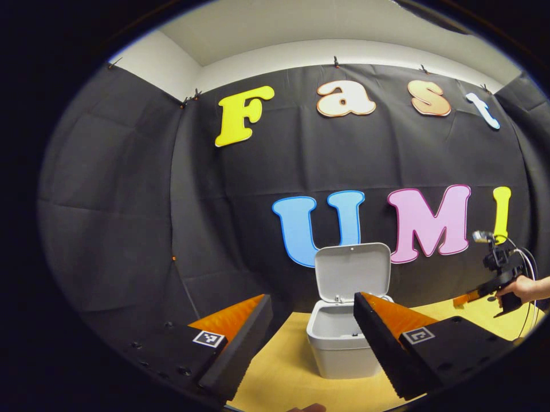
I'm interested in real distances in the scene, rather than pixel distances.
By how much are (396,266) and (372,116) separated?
2.209ft

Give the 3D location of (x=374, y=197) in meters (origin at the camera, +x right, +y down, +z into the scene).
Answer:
(0.341, -0.035, 0.562)

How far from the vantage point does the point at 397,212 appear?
1.743 feet

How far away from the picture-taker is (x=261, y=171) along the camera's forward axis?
711 millimetres

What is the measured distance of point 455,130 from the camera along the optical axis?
1.341ft

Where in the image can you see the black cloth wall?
(133, 229)

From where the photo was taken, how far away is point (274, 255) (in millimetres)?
706

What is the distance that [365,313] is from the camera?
9.2 centimetres

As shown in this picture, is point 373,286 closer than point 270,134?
Yes

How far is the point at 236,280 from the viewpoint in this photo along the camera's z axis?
76.2 centimetres

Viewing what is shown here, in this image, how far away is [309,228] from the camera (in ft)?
2.11

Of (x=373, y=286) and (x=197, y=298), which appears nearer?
(x=373, y=286)

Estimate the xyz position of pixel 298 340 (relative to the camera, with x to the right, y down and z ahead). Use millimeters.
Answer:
(61, 662, 589)

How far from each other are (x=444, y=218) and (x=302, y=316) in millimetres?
789

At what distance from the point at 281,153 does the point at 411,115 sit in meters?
0.56

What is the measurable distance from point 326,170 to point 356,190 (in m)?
0.14

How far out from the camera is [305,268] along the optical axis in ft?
2.18
